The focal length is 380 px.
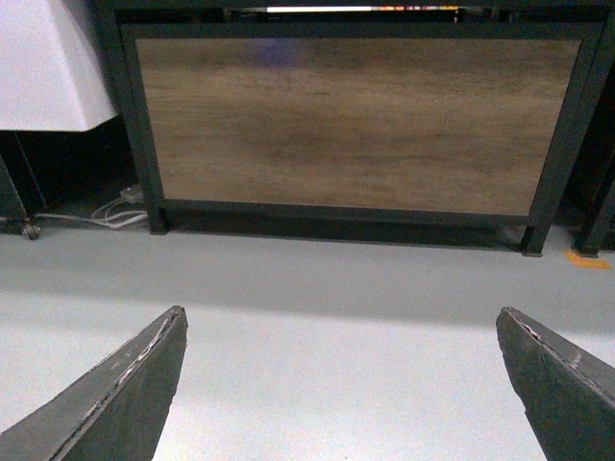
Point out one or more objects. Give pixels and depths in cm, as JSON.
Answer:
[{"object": "wood panel", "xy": [356, 125], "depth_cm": 88.5}]

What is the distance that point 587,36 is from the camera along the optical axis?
773 millimetres

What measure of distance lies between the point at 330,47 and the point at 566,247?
89.8 centimetres

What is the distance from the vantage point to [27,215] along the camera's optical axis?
1.159 m

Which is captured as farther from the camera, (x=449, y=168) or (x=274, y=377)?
(x=449, y=168)

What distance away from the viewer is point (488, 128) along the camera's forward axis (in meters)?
0.860

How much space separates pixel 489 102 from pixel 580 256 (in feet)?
1.883

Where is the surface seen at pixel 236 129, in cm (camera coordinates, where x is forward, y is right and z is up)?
(92.0, -17.1, 25.6)

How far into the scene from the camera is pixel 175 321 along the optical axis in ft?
0.303

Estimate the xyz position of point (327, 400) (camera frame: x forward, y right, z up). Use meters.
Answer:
(0.667, 0.034, -0.288)

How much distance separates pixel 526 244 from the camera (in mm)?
1031

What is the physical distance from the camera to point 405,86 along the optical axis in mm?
834

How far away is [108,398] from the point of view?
0.068 meters

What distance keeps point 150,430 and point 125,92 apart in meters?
1.011

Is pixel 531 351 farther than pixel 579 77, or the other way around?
pixel 579 77

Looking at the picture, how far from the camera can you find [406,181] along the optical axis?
0.941 metres

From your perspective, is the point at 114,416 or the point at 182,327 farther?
the point at 182,327

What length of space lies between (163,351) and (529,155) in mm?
989
